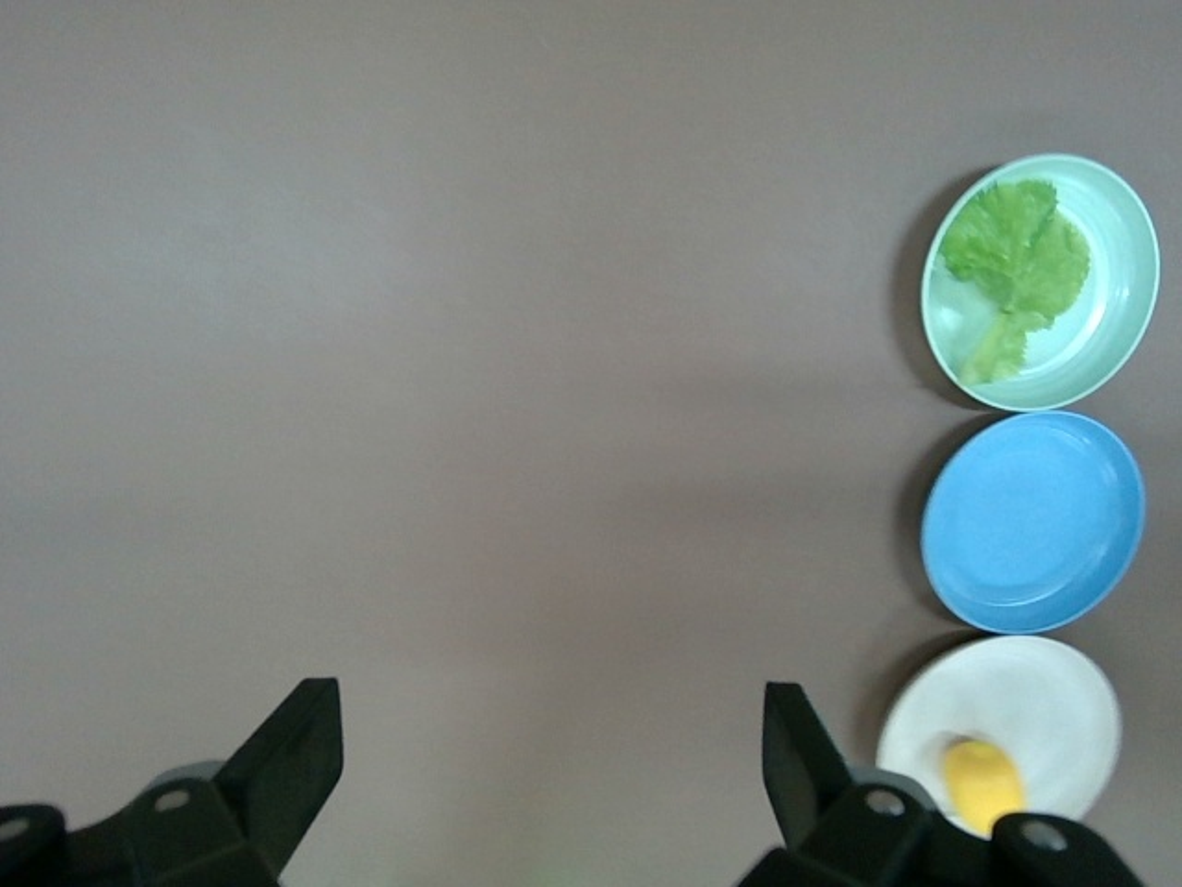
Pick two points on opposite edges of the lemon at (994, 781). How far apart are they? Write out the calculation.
Real size ≈ 6.5 cm
Edges: (947, 795), (1020, 774)
Size in the image = sqrt((1020 - 947)^2 + (795 - 774)^2) = 76 px
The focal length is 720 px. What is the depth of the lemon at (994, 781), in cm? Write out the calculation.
Depth = focal length * real size / size in the image = 720 * 6.5 / 76 = 61.6 cm
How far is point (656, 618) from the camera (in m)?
0.616
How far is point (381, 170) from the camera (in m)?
0.527
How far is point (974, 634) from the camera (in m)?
0.648
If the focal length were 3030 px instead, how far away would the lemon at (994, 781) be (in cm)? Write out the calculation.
Depth = focal length * real size / size in the image = 3030 * 6.5 / 76 = 259.1 cm
